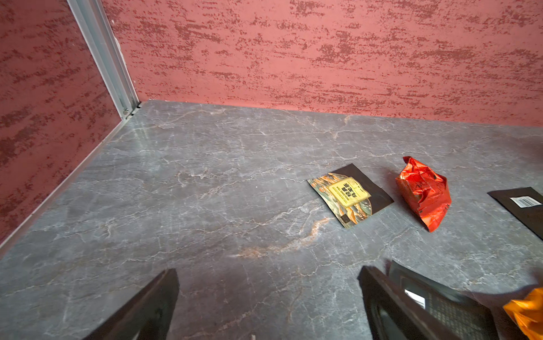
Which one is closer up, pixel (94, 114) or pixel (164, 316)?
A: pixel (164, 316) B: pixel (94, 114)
A

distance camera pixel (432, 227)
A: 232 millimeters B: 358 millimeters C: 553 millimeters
A

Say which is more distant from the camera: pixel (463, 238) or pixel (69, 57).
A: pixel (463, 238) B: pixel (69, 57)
B

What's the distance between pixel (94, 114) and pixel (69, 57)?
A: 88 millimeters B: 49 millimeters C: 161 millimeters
A

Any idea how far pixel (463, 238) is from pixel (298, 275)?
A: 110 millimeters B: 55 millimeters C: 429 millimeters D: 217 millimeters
D

